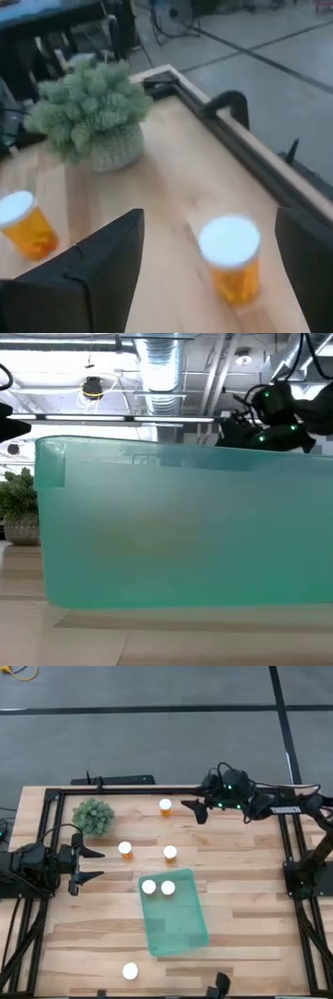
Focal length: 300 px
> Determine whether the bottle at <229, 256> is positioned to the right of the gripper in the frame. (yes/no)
yes
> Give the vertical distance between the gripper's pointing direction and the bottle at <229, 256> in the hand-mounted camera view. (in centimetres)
down: 7.5 cm
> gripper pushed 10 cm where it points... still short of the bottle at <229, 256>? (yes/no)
no
